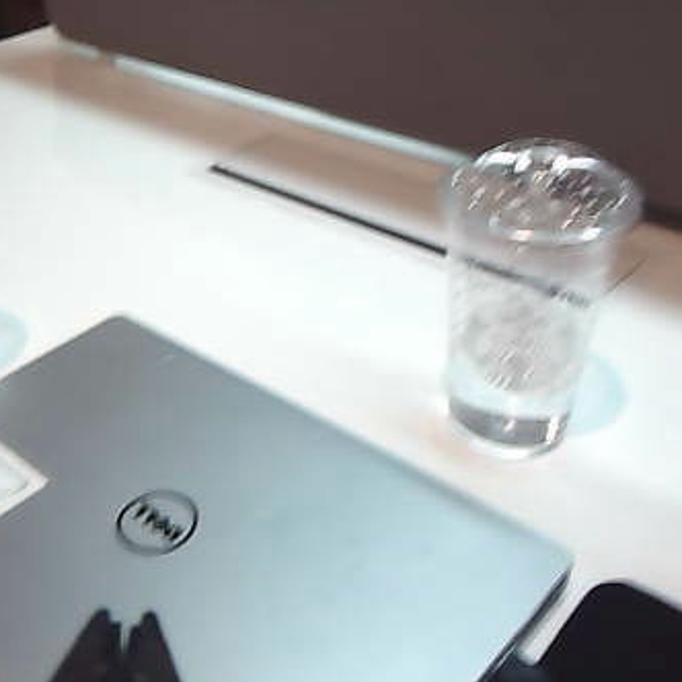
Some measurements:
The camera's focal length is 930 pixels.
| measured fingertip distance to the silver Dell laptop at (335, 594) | 34.0 cm |
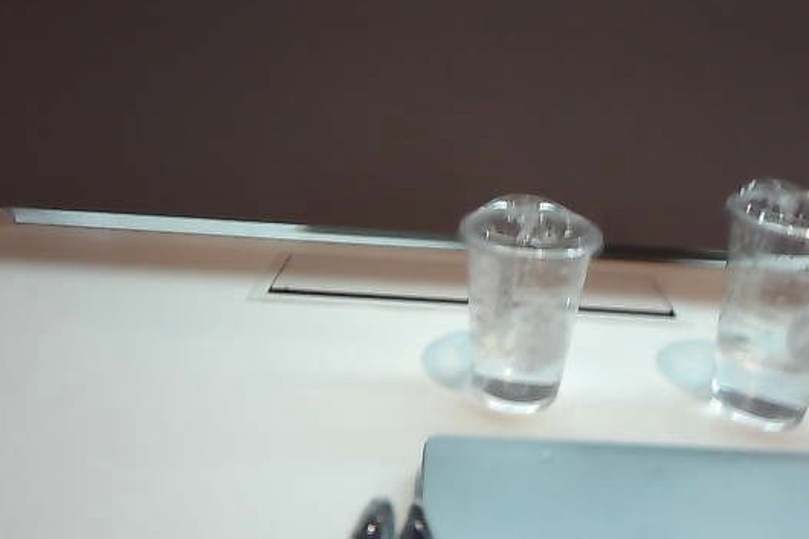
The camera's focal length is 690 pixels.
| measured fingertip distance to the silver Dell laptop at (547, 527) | 27.6 cm |
